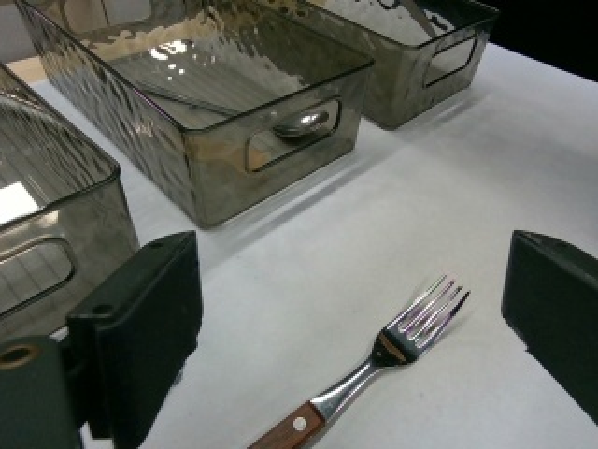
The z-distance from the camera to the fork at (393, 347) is 21.3 centimetres.
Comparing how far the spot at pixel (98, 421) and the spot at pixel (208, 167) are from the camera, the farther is the spot at pixel (208, 167).
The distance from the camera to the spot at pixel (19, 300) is 22.1 centimetres.
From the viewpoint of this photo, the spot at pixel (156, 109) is 22.7 centimetres away.
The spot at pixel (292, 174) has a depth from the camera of 29.3 centimetres.
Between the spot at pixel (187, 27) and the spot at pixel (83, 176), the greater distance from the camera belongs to the spot at pixel (187, 27).
